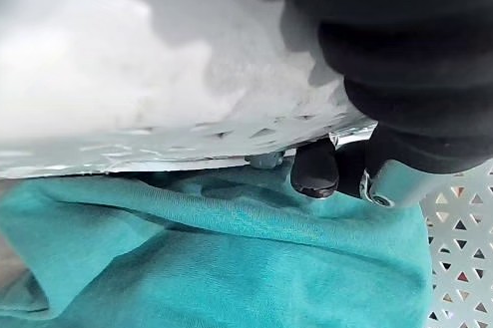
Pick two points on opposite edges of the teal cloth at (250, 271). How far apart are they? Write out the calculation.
Physical size ≈ 14.5 cm
Opposite edges: (30, 271), (430, 271)
Size in pixels = 430 - 30 = 400 px
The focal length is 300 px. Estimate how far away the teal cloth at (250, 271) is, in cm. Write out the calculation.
Distance = focal length · physical size / size in pixels = 300 · 14.5 / 400 = 10.9 cm
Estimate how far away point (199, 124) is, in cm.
6.4
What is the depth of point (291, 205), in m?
0.117
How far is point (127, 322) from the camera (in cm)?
10.1
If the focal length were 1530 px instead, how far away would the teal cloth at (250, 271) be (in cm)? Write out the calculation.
Distance = focal length · physical size / size in pixels = 1530 · 14.5 / 400 = 55.5 cm
